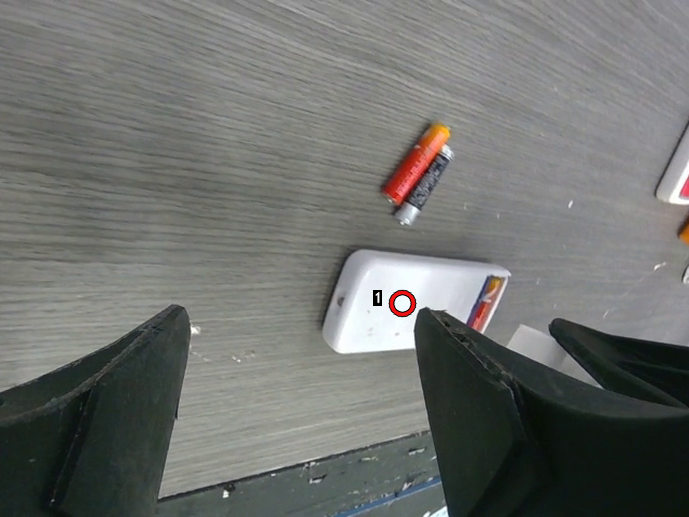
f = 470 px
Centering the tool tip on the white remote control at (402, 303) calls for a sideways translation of 4.7 cm right.
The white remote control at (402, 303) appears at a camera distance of 24.4 cm.
